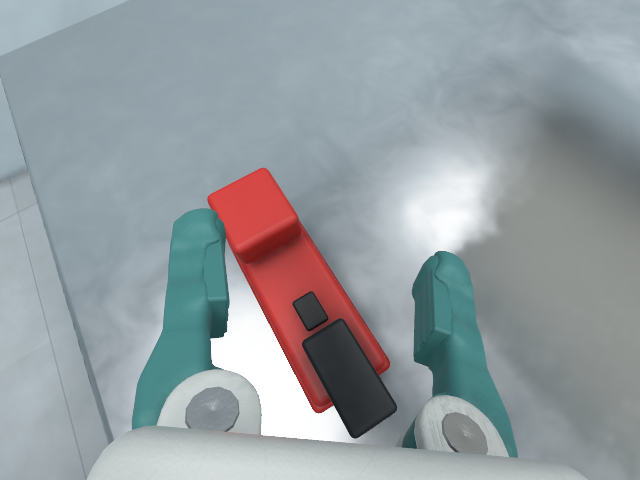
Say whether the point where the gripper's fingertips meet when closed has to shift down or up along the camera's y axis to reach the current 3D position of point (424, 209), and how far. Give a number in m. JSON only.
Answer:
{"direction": "up", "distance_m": 0.034}

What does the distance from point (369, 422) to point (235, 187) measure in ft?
0.532

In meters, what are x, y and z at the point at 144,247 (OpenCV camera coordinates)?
(-0.171, 0.007, 0.316)

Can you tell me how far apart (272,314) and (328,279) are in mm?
43

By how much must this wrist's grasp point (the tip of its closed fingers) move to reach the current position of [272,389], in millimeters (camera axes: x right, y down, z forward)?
(-39, 113, 133)

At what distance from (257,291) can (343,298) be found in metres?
0.058

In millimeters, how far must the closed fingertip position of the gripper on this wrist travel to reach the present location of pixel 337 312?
95

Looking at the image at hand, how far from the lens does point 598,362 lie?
0.805ft

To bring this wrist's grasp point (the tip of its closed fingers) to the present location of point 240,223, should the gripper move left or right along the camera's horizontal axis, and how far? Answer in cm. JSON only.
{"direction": "left", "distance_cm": 5.3}

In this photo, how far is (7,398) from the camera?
3.361 ft

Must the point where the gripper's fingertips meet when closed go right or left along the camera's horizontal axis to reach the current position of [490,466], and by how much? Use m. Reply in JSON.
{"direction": "right", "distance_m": 0.023}

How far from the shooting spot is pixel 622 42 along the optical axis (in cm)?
37.6

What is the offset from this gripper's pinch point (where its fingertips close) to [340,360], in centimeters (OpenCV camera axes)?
(0.9, 5.9, 5.1)

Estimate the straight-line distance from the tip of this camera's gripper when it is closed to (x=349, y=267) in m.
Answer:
0.172

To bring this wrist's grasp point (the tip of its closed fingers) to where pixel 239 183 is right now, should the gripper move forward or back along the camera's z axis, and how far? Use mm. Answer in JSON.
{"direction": "forward", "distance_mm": 100}

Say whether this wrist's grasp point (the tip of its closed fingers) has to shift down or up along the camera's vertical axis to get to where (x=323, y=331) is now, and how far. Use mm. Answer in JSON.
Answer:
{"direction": "down", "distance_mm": 46}

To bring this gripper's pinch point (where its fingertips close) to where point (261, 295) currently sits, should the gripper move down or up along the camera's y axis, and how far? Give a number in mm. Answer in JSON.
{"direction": "down", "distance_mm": 32}

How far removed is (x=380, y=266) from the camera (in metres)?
0.290

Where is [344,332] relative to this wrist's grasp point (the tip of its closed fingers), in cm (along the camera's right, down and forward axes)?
(1.2, 4.6, 5.7)

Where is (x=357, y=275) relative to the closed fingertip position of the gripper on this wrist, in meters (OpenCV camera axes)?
(0.031, 0.026, 0.165)
